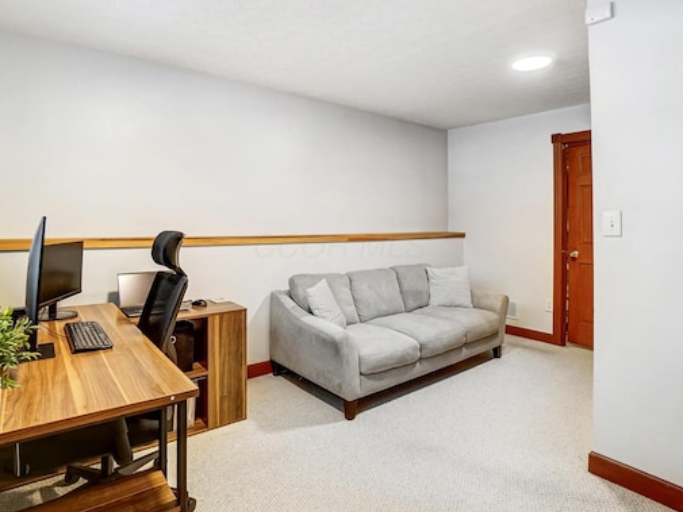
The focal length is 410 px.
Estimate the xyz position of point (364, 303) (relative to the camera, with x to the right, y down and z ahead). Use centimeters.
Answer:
(20, 41, 360)

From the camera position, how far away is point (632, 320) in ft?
6.32

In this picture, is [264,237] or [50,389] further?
[264,237]

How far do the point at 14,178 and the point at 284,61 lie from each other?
6.05ft

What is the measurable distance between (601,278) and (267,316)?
240cm

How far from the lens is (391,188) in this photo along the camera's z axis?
14.6ft

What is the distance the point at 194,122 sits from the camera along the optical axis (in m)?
3.07

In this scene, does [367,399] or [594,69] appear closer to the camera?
[594,69]

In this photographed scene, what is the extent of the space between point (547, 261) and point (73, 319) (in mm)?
4092

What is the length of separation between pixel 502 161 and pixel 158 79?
3509 millimetres

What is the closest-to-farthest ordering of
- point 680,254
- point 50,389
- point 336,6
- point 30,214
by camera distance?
point 50,389
point 680,254
point 336,6
point 30,214

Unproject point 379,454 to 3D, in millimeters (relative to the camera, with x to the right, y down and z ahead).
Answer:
(205, 1078, 2271)

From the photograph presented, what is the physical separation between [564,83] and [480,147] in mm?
1443

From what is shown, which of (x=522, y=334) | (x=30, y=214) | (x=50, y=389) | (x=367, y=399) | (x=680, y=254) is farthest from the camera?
(x=522, y=334)

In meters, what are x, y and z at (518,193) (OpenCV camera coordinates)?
(1.91, -0.67, 4.43)

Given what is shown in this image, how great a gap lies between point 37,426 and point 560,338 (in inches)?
171

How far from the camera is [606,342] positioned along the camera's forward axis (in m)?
2.01

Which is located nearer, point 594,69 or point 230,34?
point 594,69

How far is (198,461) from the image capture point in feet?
7.18

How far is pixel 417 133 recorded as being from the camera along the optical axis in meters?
4.72

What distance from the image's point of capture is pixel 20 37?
242 centimetres

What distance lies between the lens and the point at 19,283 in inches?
94.0

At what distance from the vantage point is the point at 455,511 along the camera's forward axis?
182 centimetres
